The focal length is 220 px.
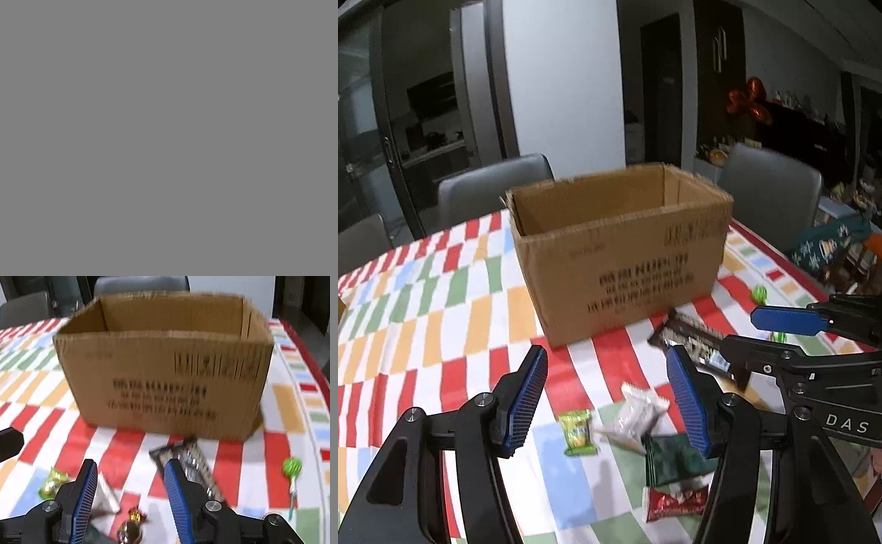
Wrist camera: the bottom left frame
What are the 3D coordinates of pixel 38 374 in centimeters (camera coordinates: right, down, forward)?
(-28.5, -8.2, 43.2)

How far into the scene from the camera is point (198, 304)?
0.291m

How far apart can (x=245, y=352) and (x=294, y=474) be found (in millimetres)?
161

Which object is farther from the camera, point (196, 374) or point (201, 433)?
point (201, 433)

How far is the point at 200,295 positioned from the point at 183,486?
0.901ft

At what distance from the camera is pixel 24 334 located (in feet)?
2.106

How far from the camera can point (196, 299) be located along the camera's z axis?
0.287m

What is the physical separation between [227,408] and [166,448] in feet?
0.291

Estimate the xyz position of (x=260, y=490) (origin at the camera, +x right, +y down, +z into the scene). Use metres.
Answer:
(0.118, 0.095, 0.232)

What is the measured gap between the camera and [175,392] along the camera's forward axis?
23.3 cm

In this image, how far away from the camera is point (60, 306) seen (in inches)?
62.16

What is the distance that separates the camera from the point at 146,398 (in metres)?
0.247

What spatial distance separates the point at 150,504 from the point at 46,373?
0.371 m

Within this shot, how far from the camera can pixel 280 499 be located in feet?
0.719

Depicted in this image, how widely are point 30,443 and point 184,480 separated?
29.1cm

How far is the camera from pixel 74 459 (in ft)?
0.899

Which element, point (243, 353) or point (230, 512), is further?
point (243, 353)

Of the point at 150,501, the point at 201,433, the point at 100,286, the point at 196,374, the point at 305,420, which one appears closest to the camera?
the point at 196,374

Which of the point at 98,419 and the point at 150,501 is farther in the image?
the point at 98,419

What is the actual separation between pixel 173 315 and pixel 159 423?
164mm

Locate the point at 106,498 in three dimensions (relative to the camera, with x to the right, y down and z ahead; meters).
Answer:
(-0.062, 0.099, 0.221)

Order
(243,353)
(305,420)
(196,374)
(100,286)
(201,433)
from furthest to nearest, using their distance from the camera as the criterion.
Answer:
(100,286), (305,420), (201,433), (196,374), (243,353)

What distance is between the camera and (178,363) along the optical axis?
0.204 meters
